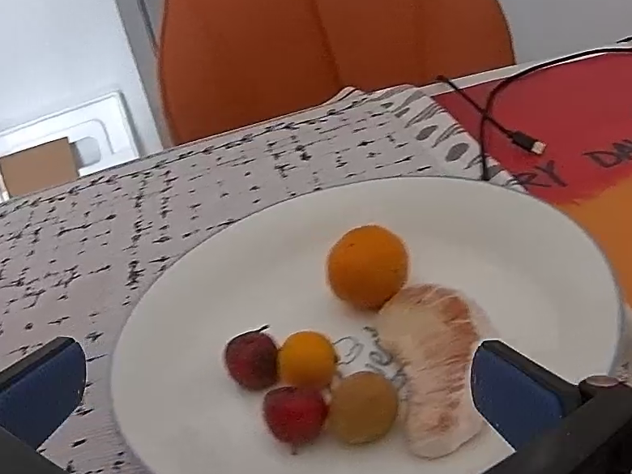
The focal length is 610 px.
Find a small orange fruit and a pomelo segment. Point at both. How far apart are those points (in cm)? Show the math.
Small orange fruit: at (307, 359), depth: about 23.3 cm
Pomelo segment: at (437, 377), depth: about 21.1 cm
Gap in the image plane: about 4.7 cm
Depth gap = 23.3 - 21.1 = 2.2 cm
Distance = sqrt(gap in the image plane^2 + depth gap^2) = sqrt(4.7^2 + 2.2^2) = 5.2 cm
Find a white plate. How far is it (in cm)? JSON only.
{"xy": [542, 232], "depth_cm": 24.9}
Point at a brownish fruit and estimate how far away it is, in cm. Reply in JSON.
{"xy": [364, 407], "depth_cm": 20.6}
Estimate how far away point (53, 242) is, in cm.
43.5
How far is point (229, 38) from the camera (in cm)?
74.2
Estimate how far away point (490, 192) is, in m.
0.278
